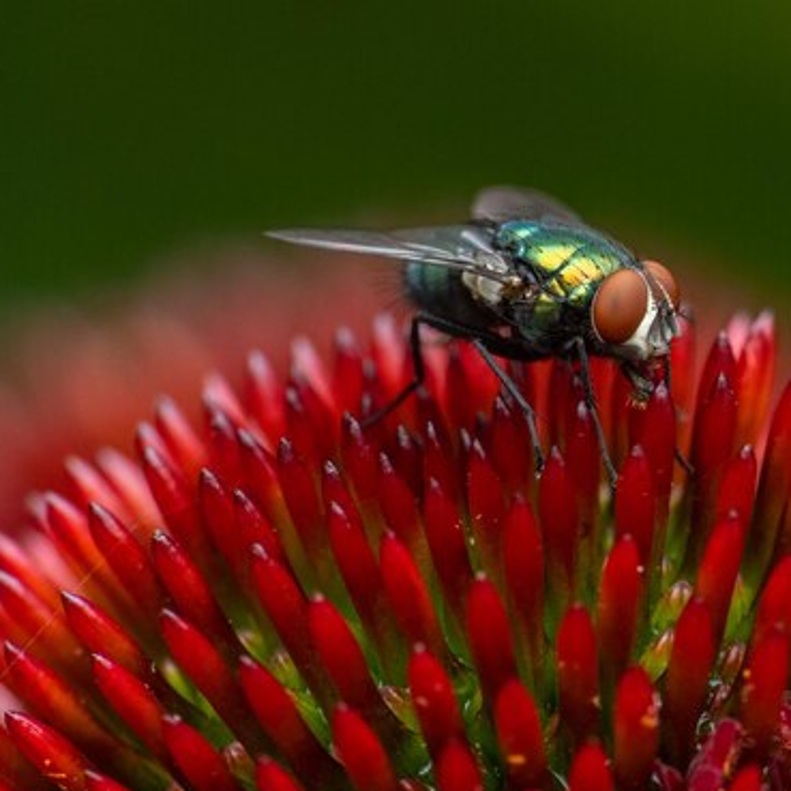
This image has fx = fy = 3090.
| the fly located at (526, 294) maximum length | 1.0 cm |
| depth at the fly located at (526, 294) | 7.5 cm |
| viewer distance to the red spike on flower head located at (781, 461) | 7.3 cm |
